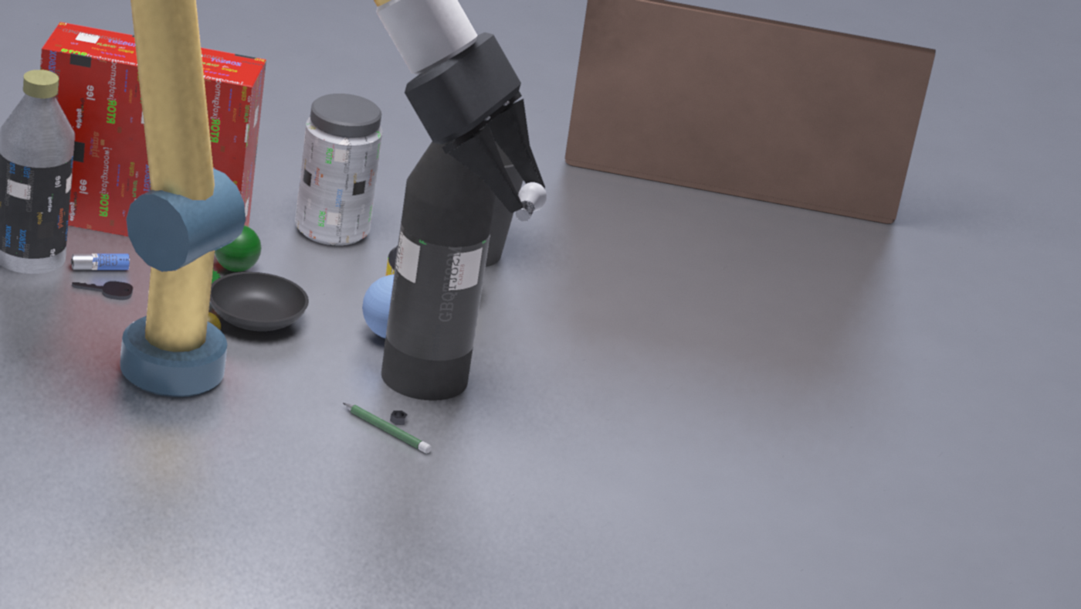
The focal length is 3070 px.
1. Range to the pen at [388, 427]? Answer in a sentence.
From where the picture was taken, the pen at [388, 427] is about 2.57 m away.
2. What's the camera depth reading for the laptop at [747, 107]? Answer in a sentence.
The distance between the camera and the laptop at [747, 107] comes out to 2.98 m.
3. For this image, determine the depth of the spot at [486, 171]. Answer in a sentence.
The range from the camera to the spot at [486, 171] is 2.30 m.
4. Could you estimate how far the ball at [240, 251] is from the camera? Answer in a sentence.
Judging by eye, the ball at [240, 251] is 2.75 m from the camera.
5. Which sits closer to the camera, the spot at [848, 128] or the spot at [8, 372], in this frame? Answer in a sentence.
In this photo, of the spot at [848, 128] and the spot at [8, 372], the one closer to the camera is the spot at [8, 372].
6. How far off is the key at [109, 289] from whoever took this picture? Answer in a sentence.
The key at [109, 289] is at a depth of 2.71 m.
